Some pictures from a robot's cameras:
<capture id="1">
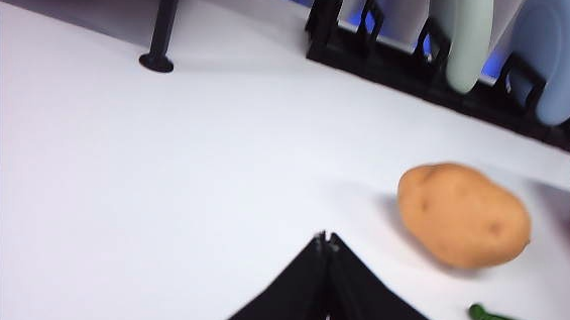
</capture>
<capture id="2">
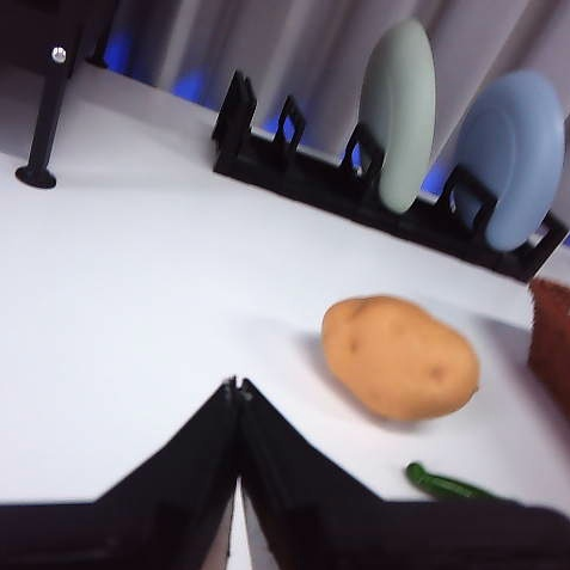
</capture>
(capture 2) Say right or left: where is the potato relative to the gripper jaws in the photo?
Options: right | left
right
